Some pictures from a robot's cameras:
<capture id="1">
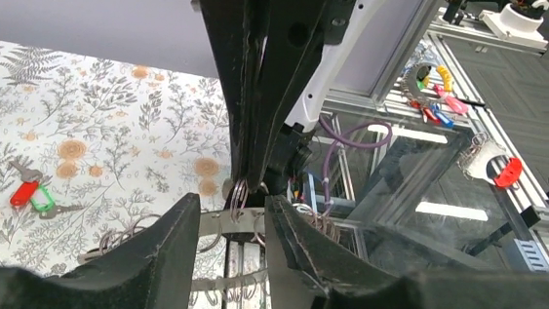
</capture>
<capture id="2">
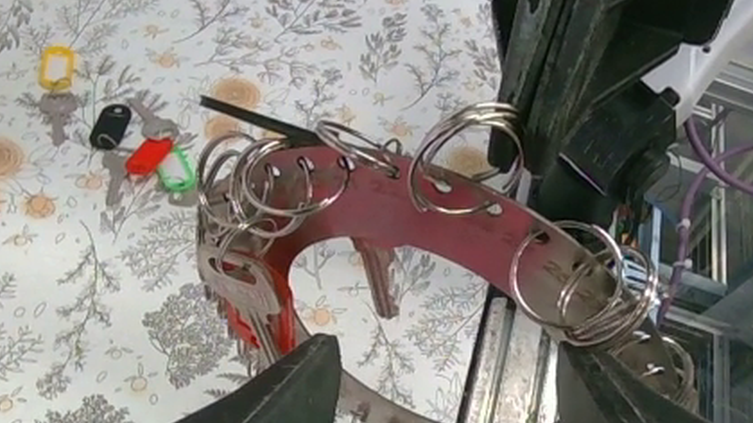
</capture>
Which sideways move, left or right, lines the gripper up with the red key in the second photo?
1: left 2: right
1
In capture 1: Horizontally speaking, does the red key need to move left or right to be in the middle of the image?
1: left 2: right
2
